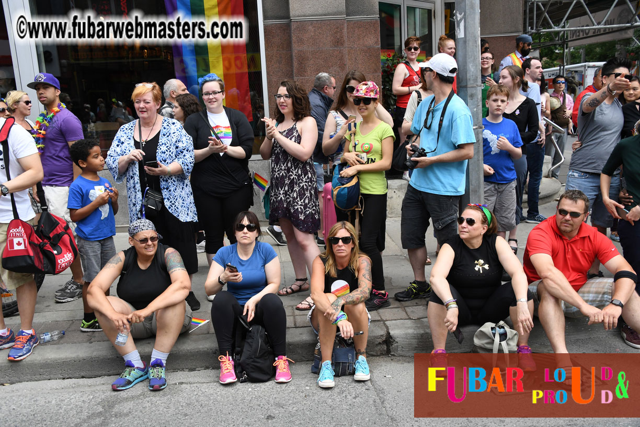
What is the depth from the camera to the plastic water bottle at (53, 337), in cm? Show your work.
Opposite edges: (39, 339), (64, 332)
True size across the line of sight ≈ 20.9 cm
Size in pixels = √((64 - 39)² + (339 - 332)²) = 26 px
Focal length ≈ 550 px
Depth = focal length · true size / size in pixels = 550 · 20.9 / 26 = 442.1 cm
